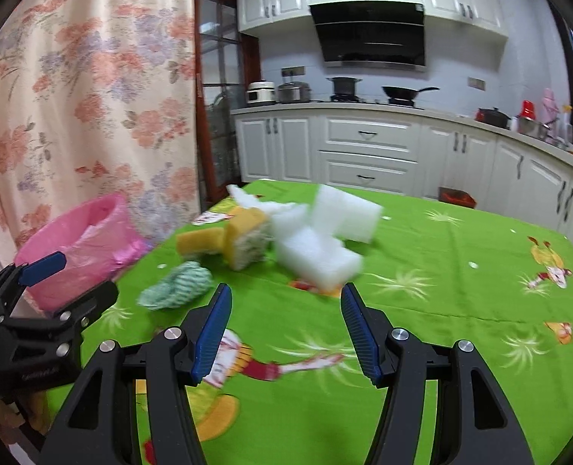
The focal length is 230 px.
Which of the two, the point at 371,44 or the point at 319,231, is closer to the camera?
the point at 319,231

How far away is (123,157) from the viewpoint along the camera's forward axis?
17.88 inches

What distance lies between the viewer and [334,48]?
1497 millimetres

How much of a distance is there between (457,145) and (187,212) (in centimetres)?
160.9

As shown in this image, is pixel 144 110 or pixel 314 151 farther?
pixel 314 151

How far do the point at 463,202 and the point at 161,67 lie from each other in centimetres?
164.8

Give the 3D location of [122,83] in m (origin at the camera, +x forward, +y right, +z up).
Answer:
(0.398, -0.425, 0.384)

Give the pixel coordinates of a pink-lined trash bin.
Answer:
[76,246]

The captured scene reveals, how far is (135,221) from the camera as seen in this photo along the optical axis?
517 mm

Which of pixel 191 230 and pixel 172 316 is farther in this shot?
pixel 191 230

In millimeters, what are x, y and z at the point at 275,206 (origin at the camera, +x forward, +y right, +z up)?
(289, -14, 33)

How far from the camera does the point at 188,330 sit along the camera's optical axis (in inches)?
3.08

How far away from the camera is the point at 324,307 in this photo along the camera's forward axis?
0.689 feet

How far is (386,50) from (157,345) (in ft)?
7.065

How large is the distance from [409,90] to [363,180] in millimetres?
798

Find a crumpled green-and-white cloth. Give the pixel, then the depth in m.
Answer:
[178, 286], 0.205 m

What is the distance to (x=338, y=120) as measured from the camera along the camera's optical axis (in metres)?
1.487

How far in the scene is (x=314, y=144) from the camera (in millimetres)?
1658

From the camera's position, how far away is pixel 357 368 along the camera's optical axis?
0.152 meters
